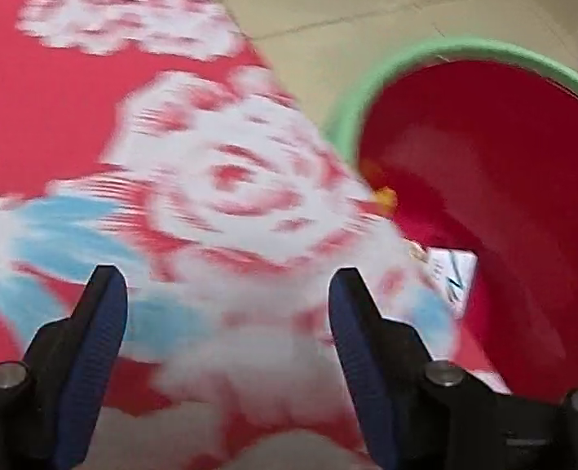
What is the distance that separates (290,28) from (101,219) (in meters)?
0.963

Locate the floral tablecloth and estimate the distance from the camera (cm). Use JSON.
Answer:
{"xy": [157, 66], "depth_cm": 19.5}

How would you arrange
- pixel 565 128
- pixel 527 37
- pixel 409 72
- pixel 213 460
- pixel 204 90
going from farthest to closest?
1. pixel 527 37
2. pixel 565 128
3. pixel 409 72
4. pixel 204 90
5. pixel 213 460

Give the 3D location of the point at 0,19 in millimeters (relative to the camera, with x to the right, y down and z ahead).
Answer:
(-130, -94, 184)

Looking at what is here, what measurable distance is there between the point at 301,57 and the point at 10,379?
99.6 cm

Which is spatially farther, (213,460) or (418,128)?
(418,128)

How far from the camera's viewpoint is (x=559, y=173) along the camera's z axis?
0.347 metres

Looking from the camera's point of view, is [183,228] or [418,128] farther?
[418,128]

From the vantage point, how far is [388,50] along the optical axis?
1.065 metres

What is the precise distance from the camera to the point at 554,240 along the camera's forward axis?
377mm

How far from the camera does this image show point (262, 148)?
0.190 m

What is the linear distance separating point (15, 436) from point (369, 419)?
62mm

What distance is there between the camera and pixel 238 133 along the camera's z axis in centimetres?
19.0

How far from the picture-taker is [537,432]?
0.250 feet

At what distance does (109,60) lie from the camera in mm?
190

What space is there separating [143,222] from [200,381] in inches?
2.24

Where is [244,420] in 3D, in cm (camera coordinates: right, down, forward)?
(-1.2, 5.8, 14.8)

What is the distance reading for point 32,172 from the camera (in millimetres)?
161
